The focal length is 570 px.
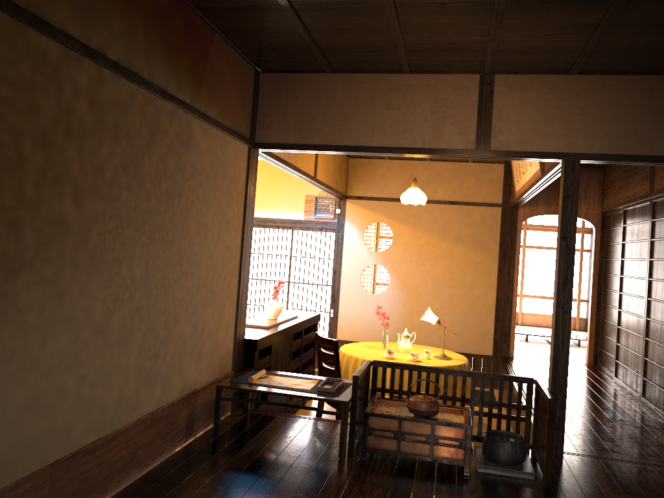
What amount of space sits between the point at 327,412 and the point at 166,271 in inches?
52.8

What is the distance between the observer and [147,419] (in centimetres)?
309

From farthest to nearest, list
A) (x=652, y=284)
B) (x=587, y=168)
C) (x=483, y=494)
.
1. (x=587, y=168)
2. (x=652, y=284)
3. (x=483, y=494)

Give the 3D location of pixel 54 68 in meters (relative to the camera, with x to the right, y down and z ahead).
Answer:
(-1.08, -0.64, 2.24)

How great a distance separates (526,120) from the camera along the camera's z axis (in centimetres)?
402

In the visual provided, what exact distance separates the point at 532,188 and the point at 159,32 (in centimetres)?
390

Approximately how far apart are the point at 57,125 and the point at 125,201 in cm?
58

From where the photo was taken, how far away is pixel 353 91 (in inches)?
169

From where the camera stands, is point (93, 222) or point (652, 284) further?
point (652, 284)

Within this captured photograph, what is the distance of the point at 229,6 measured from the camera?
326 cm

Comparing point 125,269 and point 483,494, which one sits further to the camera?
point 483,494

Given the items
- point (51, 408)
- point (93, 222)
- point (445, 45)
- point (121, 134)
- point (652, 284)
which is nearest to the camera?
point (51, 408)

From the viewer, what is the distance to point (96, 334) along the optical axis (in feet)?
8.58

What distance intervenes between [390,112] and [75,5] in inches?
94.2

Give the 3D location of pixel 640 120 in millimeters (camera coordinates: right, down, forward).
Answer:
(2075, -754, 3867)

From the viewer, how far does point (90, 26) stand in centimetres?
243

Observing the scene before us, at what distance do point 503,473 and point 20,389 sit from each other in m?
2.67

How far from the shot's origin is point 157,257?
3.11m

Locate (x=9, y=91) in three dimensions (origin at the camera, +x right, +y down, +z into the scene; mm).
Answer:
(-1134, -496, 2020)

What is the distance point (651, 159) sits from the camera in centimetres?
383

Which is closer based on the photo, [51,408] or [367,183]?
[51,408]

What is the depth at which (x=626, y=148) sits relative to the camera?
3878mm

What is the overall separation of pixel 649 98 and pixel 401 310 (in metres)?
4.73
